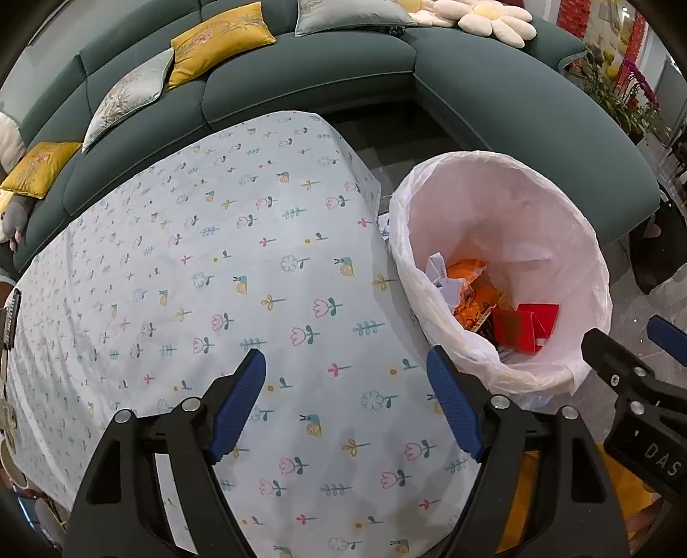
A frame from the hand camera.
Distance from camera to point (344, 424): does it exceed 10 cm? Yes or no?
yes

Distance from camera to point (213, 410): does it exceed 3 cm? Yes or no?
yes

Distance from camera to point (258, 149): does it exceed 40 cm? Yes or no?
no

